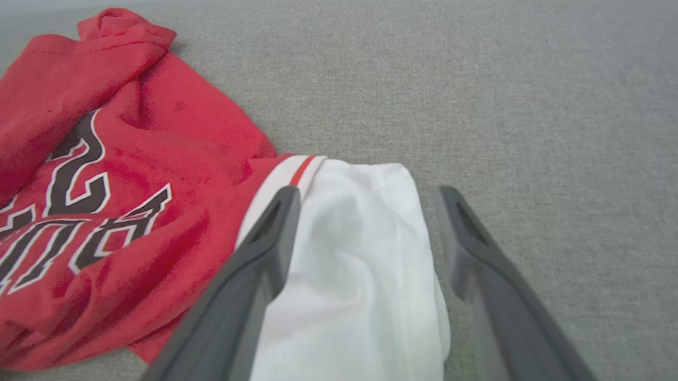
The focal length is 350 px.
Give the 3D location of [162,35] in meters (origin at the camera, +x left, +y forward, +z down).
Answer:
(0.136, 0.267, -0.119)

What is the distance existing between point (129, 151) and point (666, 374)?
29.2cm

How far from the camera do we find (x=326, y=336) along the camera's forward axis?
0.141 metres

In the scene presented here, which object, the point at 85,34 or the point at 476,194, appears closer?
the point at 476,194

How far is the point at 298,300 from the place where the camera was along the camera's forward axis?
5.75 inches

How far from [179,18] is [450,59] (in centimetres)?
25.5

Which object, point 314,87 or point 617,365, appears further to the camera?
point 314,87

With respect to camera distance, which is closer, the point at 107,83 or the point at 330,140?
the point at 330,140

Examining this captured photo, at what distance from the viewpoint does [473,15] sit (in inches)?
11.04

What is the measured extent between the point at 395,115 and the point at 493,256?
0.506ft

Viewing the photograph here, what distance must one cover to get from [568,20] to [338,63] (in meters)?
0.199

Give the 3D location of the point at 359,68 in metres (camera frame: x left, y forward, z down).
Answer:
(-0.015, 0.248, -0.089)

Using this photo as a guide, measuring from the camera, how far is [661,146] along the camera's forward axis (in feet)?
0.622

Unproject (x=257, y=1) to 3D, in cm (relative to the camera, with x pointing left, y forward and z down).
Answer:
(8.0, 33.6, -18.6)

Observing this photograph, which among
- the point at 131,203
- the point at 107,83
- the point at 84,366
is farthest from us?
the point at 107,83

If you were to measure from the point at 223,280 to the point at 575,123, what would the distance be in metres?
0.224

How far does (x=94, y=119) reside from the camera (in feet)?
0.732

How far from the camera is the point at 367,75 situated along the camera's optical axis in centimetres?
24.2

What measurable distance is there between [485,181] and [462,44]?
12.8cm

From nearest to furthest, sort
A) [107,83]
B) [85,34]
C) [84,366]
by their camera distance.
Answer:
[84,366] < [107,83] < [85,34]

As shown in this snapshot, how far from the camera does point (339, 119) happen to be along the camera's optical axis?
221mm

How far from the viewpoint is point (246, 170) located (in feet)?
0.622

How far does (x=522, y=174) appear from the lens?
0.188 metres
